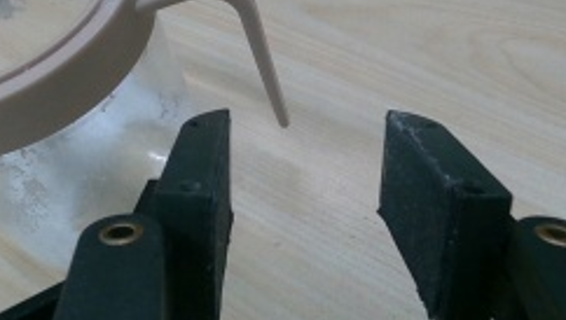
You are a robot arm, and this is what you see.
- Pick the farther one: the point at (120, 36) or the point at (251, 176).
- The point at (251, 176)
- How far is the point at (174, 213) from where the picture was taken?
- About 7.3cm
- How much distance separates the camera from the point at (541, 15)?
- About 22.2cm
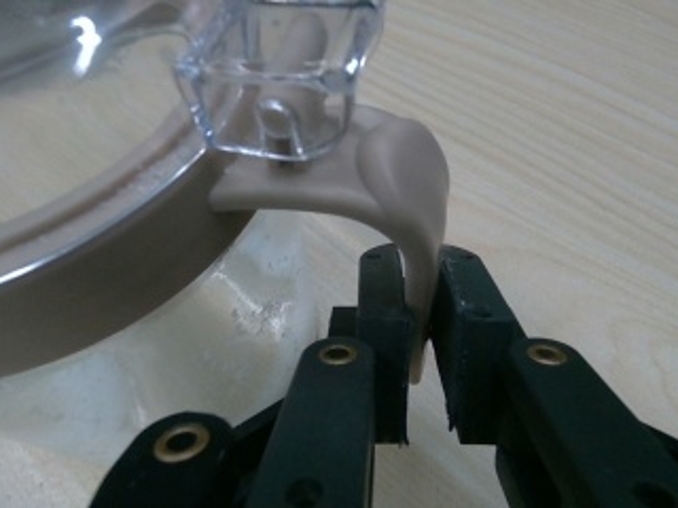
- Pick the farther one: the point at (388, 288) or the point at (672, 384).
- The point at (672, 384)
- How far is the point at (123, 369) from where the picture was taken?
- About 11.4cm
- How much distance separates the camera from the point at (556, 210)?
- About 16.2cm
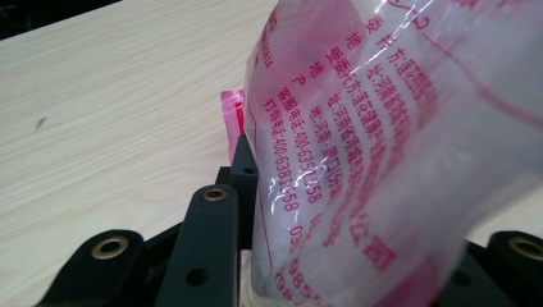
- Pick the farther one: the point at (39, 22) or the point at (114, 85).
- The point at (39, 22)
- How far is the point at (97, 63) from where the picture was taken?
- About 30.8cm
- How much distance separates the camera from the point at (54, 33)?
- About 36.4cm
